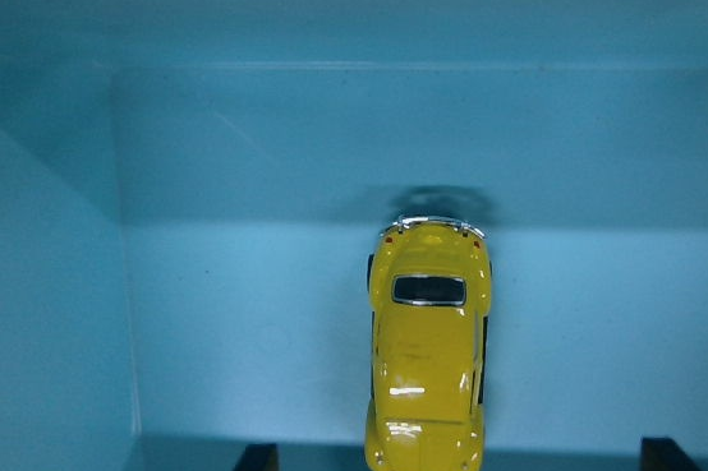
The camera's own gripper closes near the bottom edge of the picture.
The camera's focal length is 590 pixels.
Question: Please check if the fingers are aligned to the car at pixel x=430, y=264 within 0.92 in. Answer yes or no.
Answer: No

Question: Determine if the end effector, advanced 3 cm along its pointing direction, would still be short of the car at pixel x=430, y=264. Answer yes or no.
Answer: Yes

